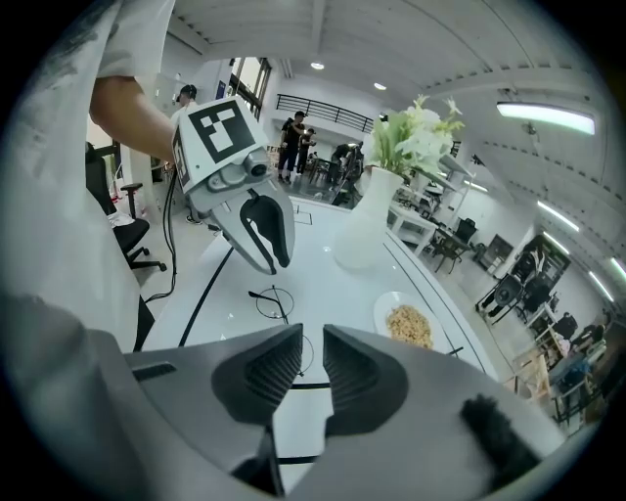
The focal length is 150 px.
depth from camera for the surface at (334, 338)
The camera is 9.1cm from the surface at (334, 338).
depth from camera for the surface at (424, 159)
The camera is 14.5cm from the surface at (424, 159).
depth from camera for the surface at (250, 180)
The camera is 14.9cm from the surface at (250, 180).
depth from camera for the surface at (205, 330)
The camera is 14.4cm from the surface at (205, 330).
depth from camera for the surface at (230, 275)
The camera is 22.4cm from the surface at (230, 275).
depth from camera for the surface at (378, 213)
The camera is 24.9cm from the surface at (378, 213).
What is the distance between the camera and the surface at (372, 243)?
The surface at (372, 243) sits about 26.9cm away.
